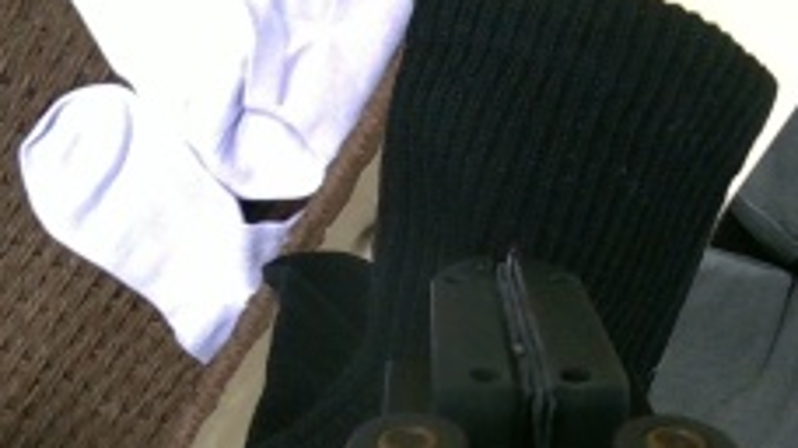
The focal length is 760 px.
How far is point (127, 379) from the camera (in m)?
0.398
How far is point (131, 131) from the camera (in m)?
0.365
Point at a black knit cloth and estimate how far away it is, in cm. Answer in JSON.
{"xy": [579, 106], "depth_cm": 14.8}
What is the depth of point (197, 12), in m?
0.344
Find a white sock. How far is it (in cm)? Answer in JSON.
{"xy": [131, 201], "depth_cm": 37.1}
